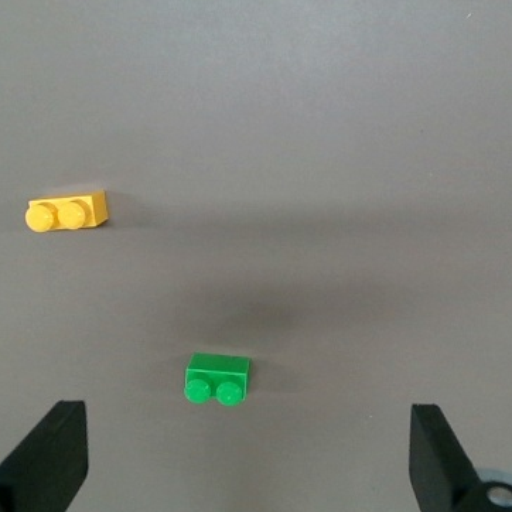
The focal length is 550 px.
1. With columns numbered from the left edge, is the column shift that would bring the yellow block near (81,210) to the centre negative or positive?
positive
2. To drag the yellow block near (81,210) away from the green two-stud brick near (214,375), should I pull it rightward in the picture?
no
